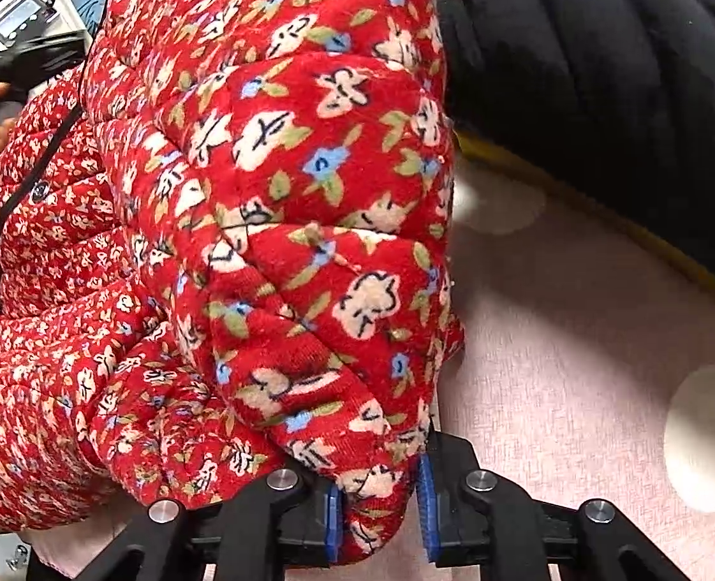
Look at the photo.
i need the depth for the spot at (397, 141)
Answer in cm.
7.8 cm
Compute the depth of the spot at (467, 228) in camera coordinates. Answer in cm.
24.4 cm
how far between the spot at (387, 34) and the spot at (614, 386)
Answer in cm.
20.0 cm
